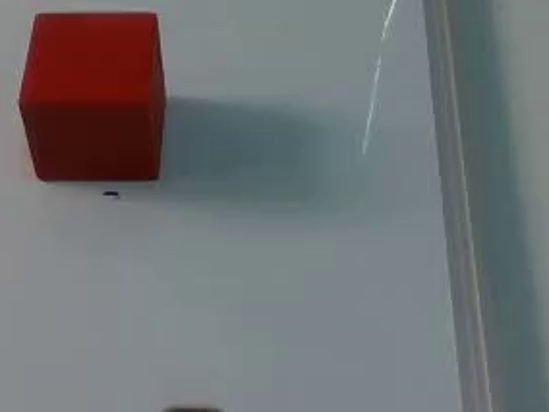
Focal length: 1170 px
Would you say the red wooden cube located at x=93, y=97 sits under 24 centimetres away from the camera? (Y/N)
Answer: N
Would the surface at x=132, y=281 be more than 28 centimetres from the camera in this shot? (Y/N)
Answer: Y
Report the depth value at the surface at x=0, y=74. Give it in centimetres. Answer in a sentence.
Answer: In this image, the depth of the surface at x=0, y=74 is roughly 51.8 centimetres.
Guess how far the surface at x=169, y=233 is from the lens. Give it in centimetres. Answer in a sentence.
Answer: In camera coordinates, the surface at x=169, y=233 has a depth of 46.3 centimetres.
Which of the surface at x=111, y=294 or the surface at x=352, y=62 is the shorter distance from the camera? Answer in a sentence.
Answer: Between the surface at x=111, y=294 and the surface at x=352, y=62, the one that comes first in depth is the surface at x=111, y=294.
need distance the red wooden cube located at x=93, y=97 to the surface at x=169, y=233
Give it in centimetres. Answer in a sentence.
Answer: Measured in 3D, the distance from the red wooden cube located at x=93, y=97 to the surface at x=169, y=233 is 6.2 centimetres.
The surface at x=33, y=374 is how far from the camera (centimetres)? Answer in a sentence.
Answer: Looking through the camera, the surface at x=33, y=374 is about 42.4 centimetres away.
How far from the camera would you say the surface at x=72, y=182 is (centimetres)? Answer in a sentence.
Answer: The distance from the camera to the surface at x=72, y=182 is 47.7 centimetres.
